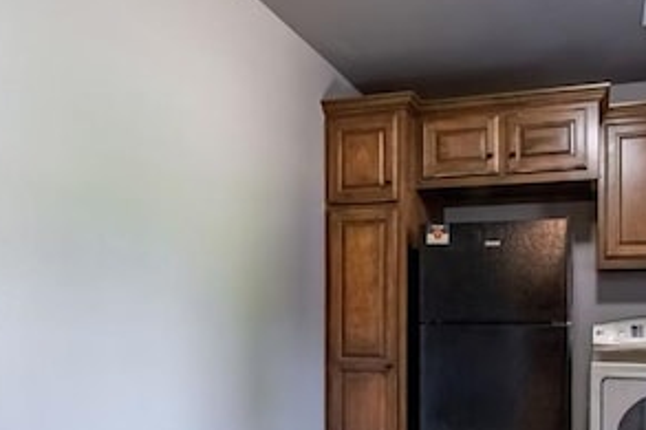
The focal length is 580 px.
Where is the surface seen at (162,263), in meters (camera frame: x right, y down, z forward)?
(-0.50, 0.17, 1.98)

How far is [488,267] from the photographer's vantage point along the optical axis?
2654 mm

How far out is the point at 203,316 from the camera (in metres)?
2.14

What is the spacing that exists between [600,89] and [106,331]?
7.67ft

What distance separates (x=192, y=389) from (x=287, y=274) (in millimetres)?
750

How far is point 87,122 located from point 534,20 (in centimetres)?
182

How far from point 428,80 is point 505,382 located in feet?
5.52

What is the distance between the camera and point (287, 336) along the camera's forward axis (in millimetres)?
2608

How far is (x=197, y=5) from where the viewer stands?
2.27 m

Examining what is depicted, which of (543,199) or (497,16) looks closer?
(497,16)

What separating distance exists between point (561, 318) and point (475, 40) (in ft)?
4.39

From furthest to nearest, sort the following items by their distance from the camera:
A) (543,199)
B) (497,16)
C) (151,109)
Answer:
(543,199) > (497,16) > (151,109)

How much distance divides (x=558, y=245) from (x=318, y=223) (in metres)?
1.18

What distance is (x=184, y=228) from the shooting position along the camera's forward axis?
2086 mm

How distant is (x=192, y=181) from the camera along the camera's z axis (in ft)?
7.06

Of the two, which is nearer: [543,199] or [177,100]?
[177,100]

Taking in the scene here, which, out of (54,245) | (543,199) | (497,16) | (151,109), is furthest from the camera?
(543,199)

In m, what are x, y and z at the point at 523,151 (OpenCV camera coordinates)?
(1.00, -0.31, 2.81)

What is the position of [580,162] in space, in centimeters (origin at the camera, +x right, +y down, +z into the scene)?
(126, -26, 270)

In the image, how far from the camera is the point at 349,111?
306 centimetres

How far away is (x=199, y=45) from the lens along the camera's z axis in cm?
226

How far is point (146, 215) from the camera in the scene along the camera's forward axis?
1.95 meters
